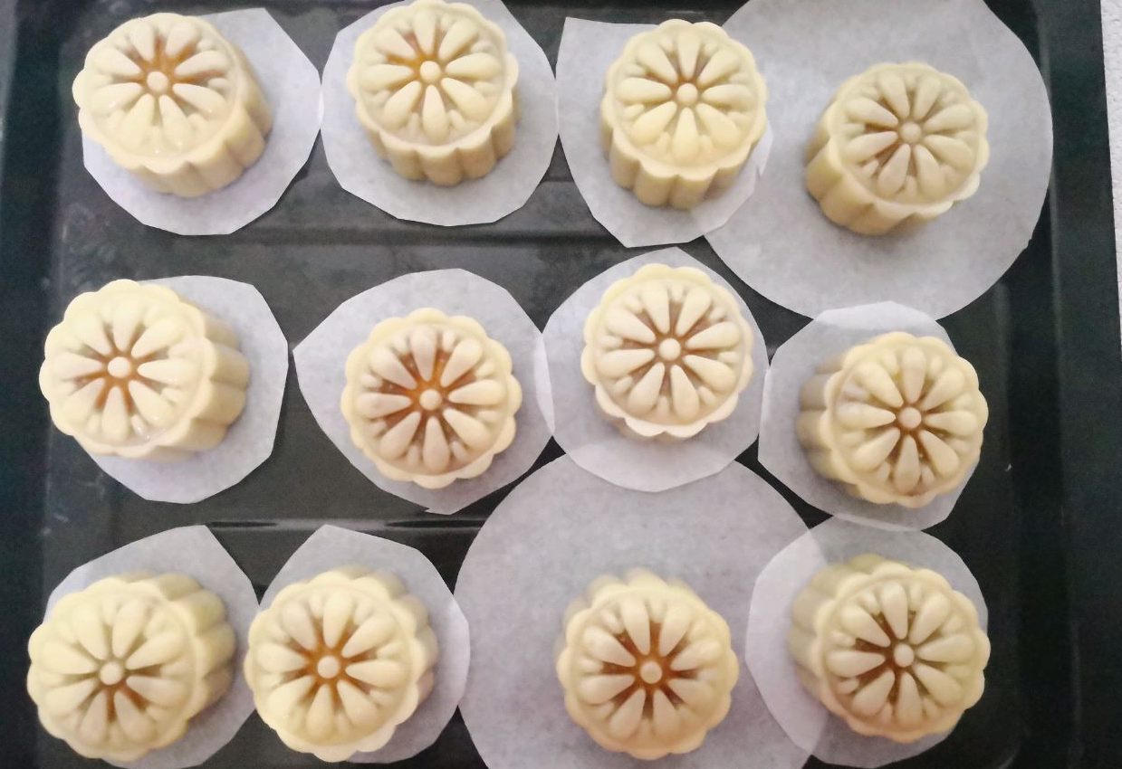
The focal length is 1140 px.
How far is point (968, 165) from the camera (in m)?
0.335
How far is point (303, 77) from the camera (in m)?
0.358
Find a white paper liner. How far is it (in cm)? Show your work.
Pixel: (403, 303)
Opposite edges: (320, 325), (549, 431)
Span in pixels = √((549 − 320)² + (431 − 325)²) = 252 px
Actual span ≈ 7.7 cm
Distance = focal length × actual span ÷ span in pixels = 1140 × 7.7 ÷ 252 = 34.8 cm
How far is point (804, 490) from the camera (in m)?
0.344
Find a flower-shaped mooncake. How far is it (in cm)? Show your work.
Pixel: (142, 372)
Opposite edges: (46, 352), (244, 394)
Span in pixels = √((244 − 46)² + (394 − 352)²) = 202 px
Actual span ≈ 5.8 cm
Distance = focal length × actual span ÷ span in pixels = 1140 × 5.8 ÷ 202 = 32.7 cm
